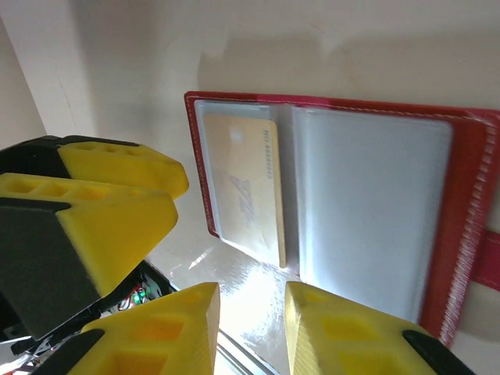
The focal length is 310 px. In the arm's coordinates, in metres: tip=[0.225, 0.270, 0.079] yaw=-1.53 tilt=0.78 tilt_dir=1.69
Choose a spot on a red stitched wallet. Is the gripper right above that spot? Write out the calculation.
Red stitched wallet: pixel (433, 191)
Spot straight below the gripper: (354, 214)
Error right in the image ≈ 0.027 m
Error up in the image ≈ 0.023 m
Image right, in the arm's axes = (cos(yaw), sin(yaw)) = (cos(-1.53), sin(-1.53)) = (0.041, -0.999)
Image up, in the arm's axes = (-sin(yaw), cos(yaw)) = (0.999, 0.041)
Move = error right * image right + error up * image up = 0.027 * (0.041, -0.999) + 0.023 * (0.999, 0.041) = (0.024, -0.026) m
New position = tip + move = (0.225, 0.270) + (0.024, -0.026) = (0.249, 0.244) m
Distance to move = sqrt(0.024^2 + (-0.026)^2) = 0.035 m
Lined up (within 0.02 m)? 0.035 >= 0.02, so no
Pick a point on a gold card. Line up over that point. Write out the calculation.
Gold card: pixel (242, 144)
Spot straight below the gripper: (354, 214)
Error right in the image ≈ -0.060 m
Error up in the image ≈ 0.017 m
Image right, in the arm's axes = (cos(yaw), sin(yaw)) = (cos(-1.53), sin(-1.53)) = (0.041, -0.999)
Image up, in the arm's axes = (-sin(yaw), cos(yaw)) = (0.999, 0.041)
Move = error right * image right + error up * image up = -0.060 * (0.041, -0.999) + 0.017 * (0.999, 0.041) = (0.015, 0.061) m
New position = tip + move = (0.225, 0.270) + (0.015, 0.061) = (0.240, 0.331) m
Distance to move = sqrt(0.015^2 + 0.061^2) = 0.063 m
Lined up to begin with (within 0.02 m)? 0.063 >= 0.02, so no
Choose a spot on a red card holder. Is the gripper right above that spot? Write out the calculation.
Red card holder: pixel (473, 162)
Spot straight below the gripper: (354, 214)
Error right in the image ≈ 0.035 m
Error up in the image ≈ 0.037 m
Image right, in the arm's axes = (cos(yaw), sin(yaw)) = (cos(-1.53), sin(-1.53)) = (0.041, -0.999)
Image up, in the arm's axes = (-sin(yaw), cos(yaw)) = (0.999, 0.041)
Move = error right * image right + error up * image up = 0.035 * (0.041, -0.999) + 0.037 * (0.999, 0.041) = (0.038, -0.033) m
New position = tip + move = (0.225, 0.270) + (0.038, -0.033) = (0.263, 0.237) m
Distance to move = sqrt(0.038^2 + (-0.033)^2) = 0.050 m
Lined up (within 0.02 m)? 0.050 >= 0.02, so no
